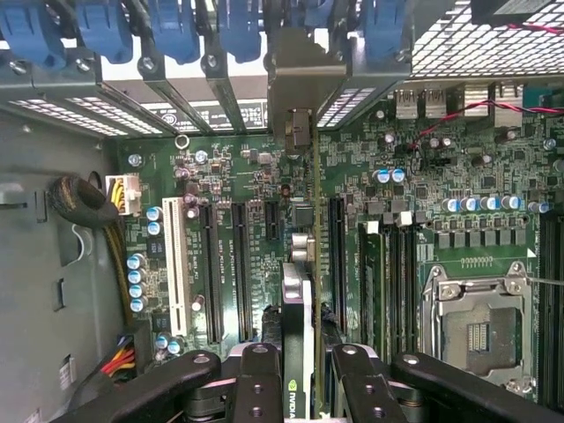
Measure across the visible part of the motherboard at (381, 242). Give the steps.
Actual size ≈ 27.7 cm
Opposite edges: (125, 218), (540, 257)
Apparent size = √((540 - 125)² + (257 - 218)²) = 417 px
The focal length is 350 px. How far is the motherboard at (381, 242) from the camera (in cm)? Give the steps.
Distance from the camera = focal length · actual size / apparent size = 350 · 27.7 / 417 = 23.2 cm
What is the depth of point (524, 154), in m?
0.23
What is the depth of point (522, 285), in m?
0.23
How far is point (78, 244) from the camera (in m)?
0.18
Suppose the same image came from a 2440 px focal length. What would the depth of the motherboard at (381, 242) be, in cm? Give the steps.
Distance from the camera = focal length · actual size / apparent size = 2440 · 27.7 / 417 = 162.1 cm
